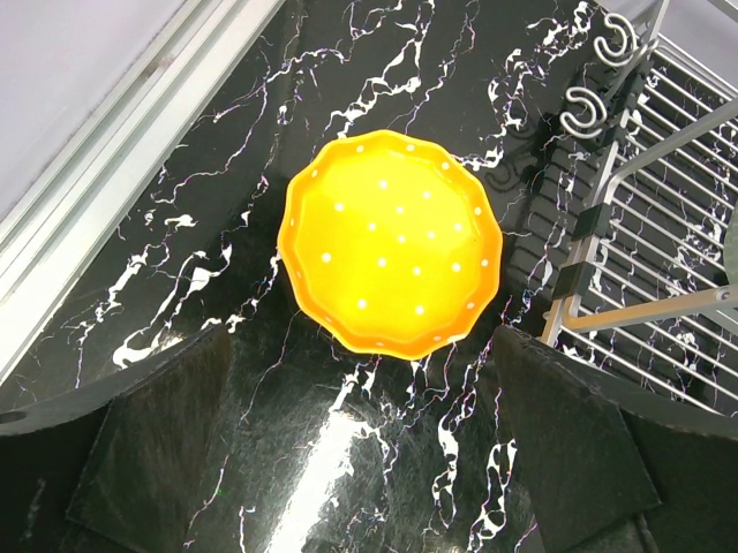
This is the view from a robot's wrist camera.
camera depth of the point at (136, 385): 9.2 cm
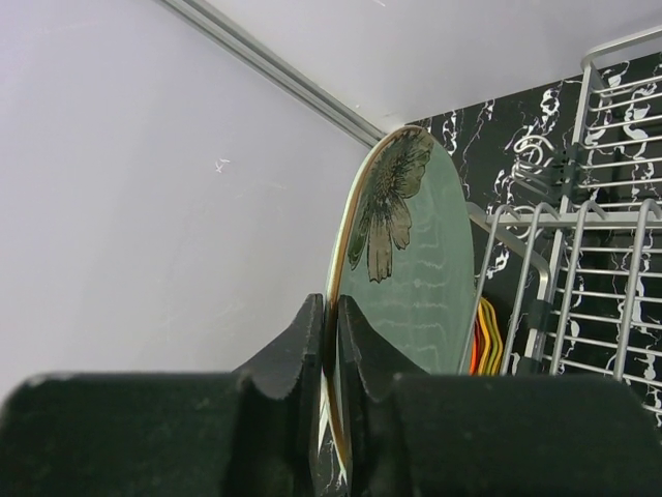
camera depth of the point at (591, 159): 48.4 cm
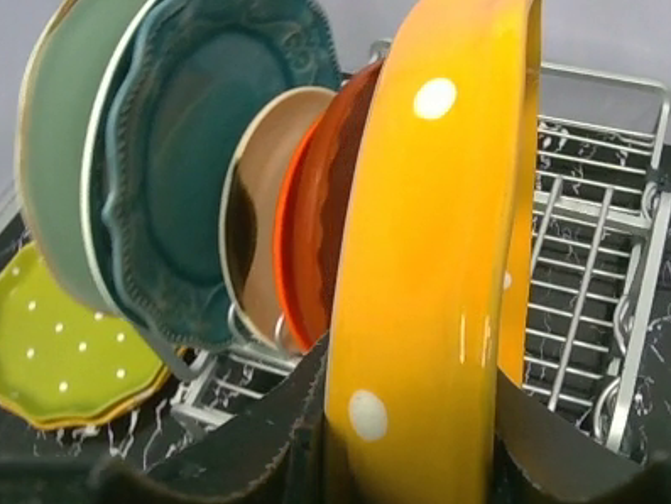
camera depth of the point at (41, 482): 3.9 cm
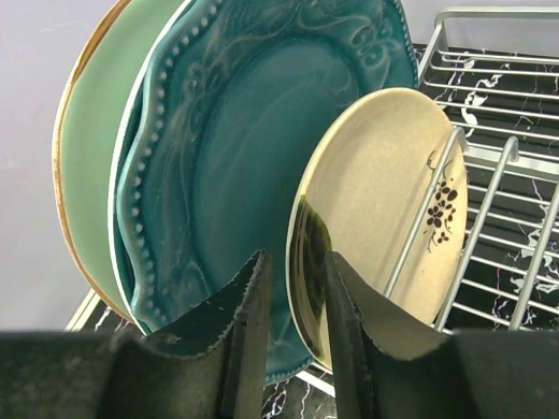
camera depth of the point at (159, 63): 12.2 cm
